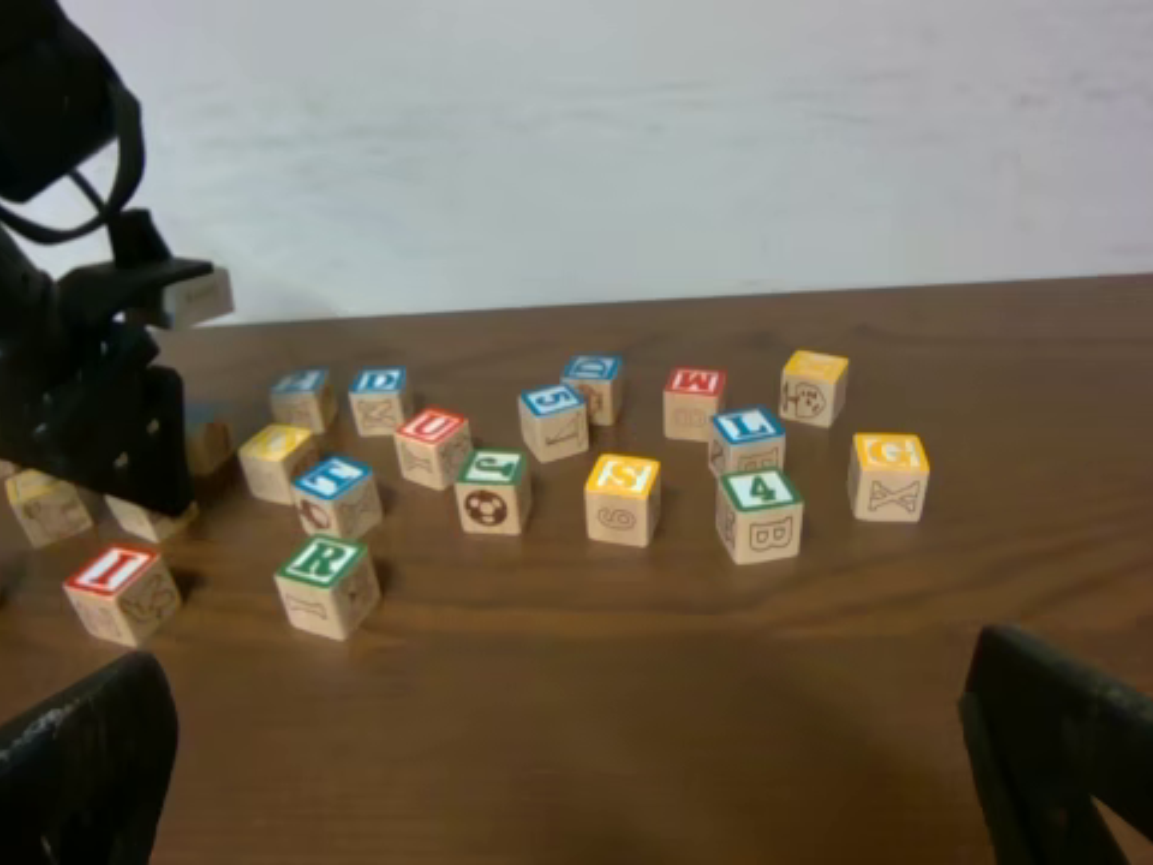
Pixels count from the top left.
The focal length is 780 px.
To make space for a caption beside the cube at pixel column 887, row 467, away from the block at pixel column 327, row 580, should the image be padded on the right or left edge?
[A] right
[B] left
A
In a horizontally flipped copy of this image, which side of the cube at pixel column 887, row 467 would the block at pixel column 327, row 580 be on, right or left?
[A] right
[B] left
A
